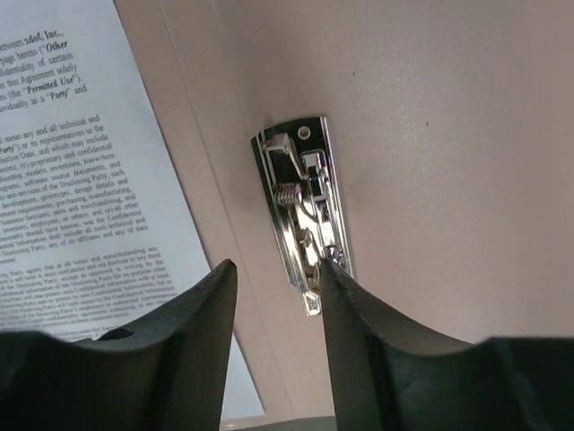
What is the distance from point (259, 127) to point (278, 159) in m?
0.02

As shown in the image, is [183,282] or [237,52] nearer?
[237,52]

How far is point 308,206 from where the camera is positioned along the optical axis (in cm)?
17.0

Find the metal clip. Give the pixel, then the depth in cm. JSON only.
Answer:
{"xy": [300, 210], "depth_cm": 17.0}

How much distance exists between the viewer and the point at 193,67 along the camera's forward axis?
0.15 metres

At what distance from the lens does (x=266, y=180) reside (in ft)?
0.55

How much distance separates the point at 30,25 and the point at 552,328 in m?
0.30

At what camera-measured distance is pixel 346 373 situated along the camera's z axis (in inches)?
3.43

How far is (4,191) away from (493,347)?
0.21 meters

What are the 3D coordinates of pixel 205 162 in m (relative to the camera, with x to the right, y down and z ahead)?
(-0.038, -0.026, 0.165)

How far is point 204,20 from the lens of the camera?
13.9cm

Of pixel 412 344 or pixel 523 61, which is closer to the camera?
pixel 412 344

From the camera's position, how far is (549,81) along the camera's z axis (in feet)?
0.47

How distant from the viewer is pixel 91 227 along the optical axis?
0.18m

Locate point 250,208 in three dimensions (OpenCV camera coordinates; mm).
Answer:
(-18, -5, 175)

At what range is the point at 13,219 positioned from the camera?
0.18 metres

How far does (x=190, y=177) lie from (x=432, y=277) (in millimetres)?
137
